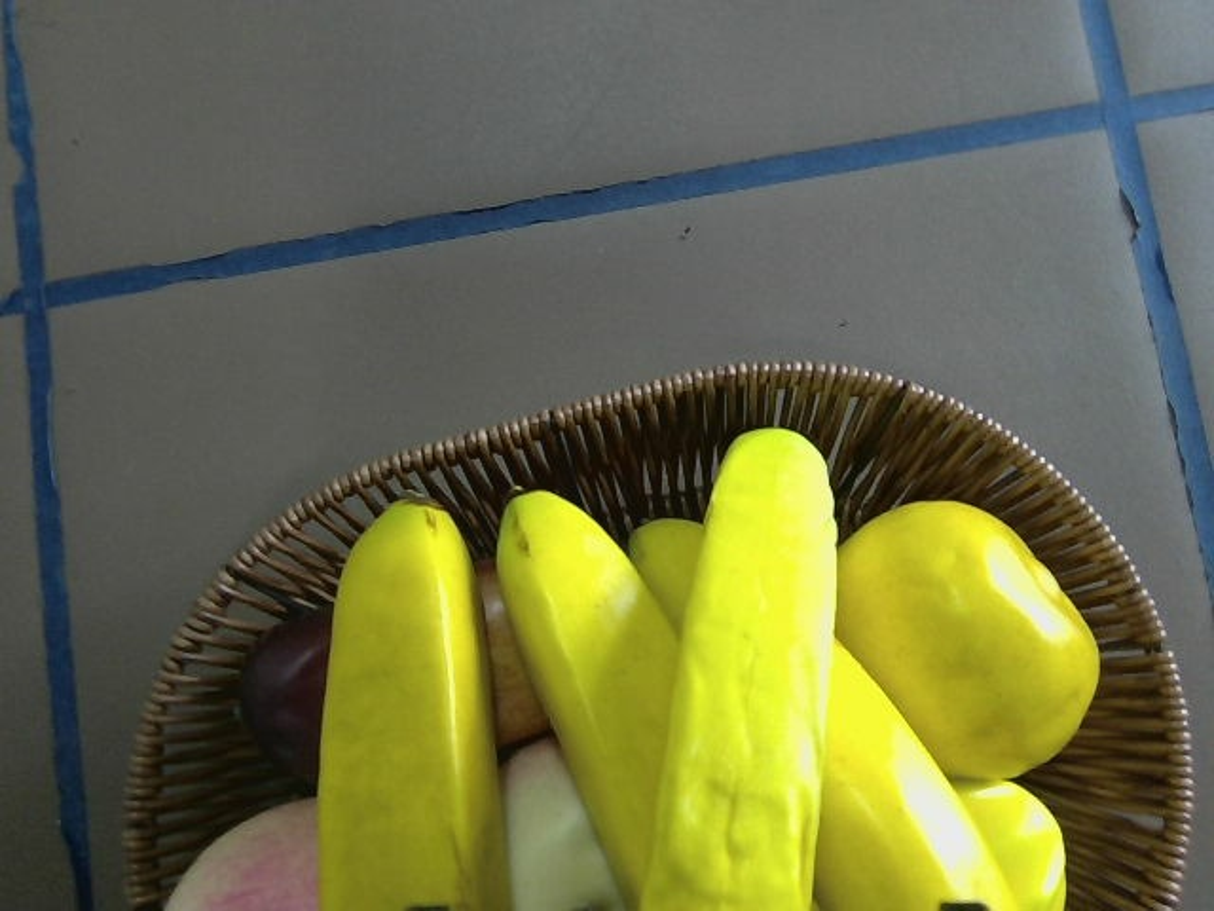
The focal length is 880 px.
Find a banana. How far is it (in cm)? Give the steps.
Location: (406, 792)
Edges: (325, 706), (490, 706)
Apparent size = 490 - 325 = 165 px
True size ≈ 4.0 cm
Depth = focal length * true size / apparent size = 880 * 4.0 / 165 = 21.3 cm
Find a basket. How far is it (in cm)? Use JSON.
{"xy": [634, 454], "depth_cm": 28.0}
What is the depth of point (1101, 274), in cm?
30.7
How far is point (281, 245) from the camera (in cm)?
32.4
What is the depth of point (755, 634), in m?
0.186
